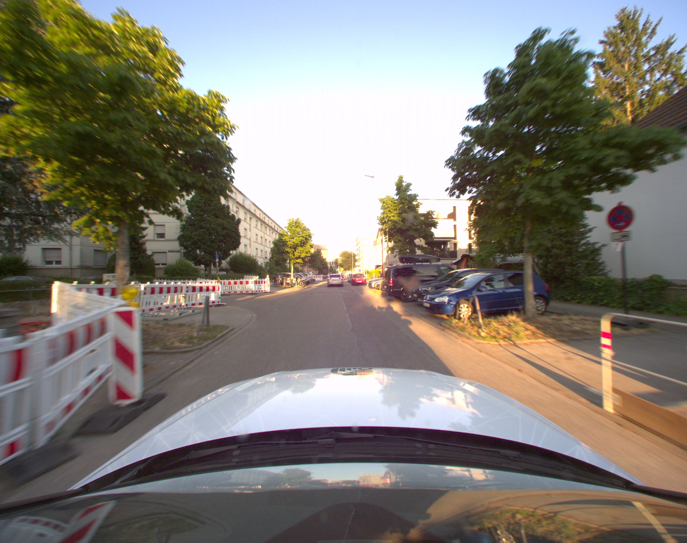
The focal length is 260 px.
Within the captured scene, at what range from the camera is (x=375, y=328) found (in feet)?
23.5

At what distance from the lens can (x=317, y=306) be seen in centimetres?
1191

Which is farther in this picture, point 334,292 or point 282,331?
point 334,292

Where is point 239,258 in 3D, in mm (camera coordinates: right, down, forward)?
(-15364, -1636, 36374)

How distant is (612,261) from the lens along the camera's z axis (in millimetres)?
10947

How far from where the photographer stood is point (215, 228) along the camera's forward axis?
24.3 meters

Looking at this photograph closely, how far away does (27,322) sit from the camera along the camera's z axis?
3994mm

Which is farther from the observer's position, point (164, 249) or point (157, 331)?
point (164, 249)

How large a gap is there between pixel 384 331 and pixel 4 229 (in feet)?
48.4

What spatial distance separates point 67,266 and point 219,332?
2856 cm

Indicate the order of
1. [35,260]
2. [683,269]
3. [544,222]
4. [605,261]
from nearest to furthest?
[544,222] < [683,269] < [605,261] < [35,260]

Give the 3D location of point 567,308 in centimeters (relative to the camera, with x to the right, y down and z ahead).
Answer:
(798, 138, 938)

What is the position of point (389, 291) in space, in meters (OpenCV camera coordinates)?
(2.10, 1.10, 13.23)

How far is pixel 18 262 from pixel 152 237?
31.5 ft

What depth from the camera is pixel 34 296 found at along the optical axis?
8472 millimetres

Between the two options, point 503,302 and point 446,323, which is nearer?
point 446,323

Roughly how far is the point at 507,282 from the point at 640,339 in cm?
334

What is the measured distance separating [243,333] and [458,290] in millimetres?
6669

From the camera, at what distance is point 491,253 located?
57.0 ft

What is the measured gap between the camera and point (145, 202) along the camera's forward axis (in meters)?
5.94

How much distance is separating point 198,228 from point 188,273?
4.66m

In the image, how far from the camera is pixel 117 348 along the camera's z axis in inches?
118

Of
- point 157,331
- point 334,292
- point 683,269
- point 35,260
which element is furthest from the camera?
point 35,260
